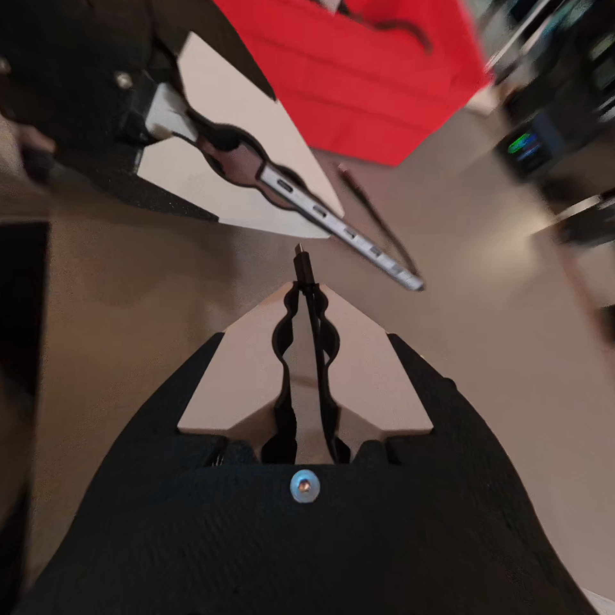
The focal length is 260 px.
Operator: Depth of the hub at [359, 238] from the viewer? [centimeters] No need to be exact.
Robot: 14 cm
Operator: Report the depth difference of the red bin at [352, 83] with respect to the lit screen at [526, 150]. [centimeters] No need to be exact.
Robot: -17 cm
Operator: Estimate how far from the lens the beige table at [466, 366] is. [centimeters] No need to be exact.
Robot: 26 cm
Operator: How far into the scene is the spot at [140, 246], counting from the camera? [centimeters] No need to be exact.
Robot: 18 cm
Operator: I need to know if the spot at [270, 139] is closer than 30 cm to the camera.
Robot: Yes
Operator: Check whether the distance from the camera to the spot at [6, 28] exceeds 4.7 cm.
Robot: Yes
